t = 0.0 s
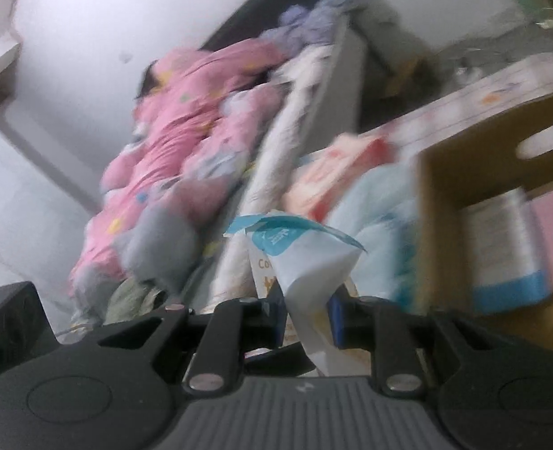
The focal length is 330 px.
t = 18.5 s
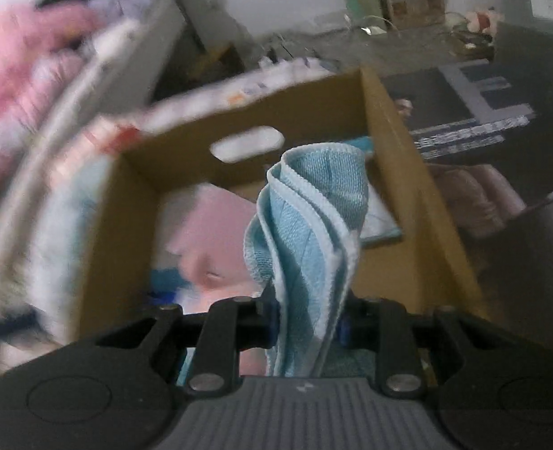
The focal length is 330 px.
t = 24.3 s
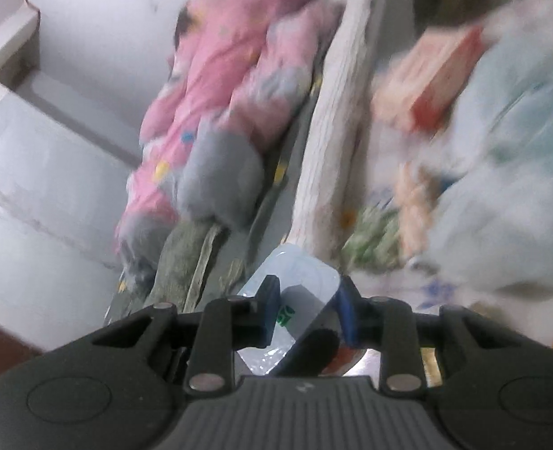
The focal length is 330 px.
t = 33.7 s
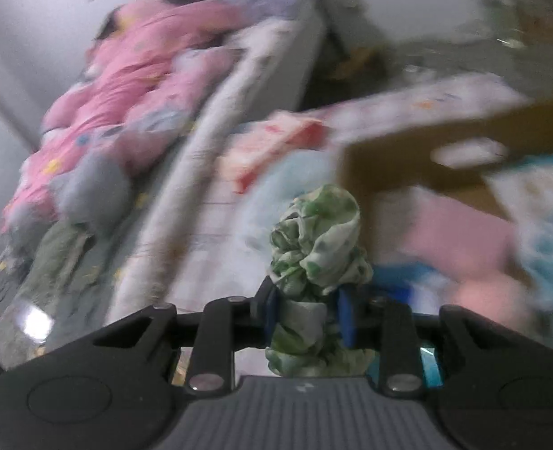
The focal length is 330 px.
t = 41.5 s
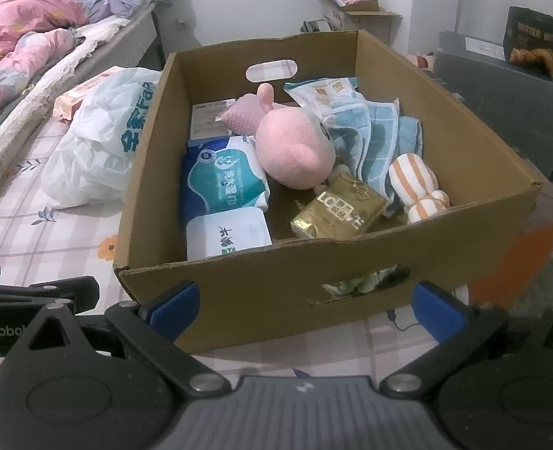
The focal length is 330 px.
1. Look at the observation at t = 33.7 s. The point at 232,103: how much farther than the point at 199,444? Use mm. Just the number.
780
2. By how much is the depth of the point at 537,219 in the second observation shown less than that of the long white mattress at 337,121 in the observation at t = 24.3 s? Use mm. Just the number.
246
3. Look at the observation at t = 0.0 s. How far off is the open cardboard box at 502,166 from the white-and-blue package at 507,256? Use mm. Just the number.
92
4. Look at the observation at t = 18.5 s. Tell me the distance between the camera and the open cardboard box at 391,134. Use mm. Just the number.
241
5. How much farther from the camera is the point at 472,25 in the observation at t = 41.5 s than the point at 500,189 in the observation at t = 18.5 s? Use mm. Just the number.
832
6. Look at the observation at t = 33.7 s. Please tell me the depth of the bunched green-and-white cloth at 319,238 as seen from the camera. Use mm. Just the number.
121
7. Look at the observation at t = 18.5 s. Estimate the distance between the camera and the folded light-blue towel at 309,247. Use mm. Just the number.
114
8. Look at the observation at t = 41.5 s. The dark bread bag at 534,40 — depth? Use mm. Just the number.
667
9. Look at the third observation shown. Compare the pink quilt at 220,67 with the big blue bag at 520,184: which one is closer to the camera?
big blue bag
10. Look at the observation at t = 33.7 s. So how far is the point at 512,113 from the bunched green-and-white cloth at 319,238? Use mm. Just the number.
304
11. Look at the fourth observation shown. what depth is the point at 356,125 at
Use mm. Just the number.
582
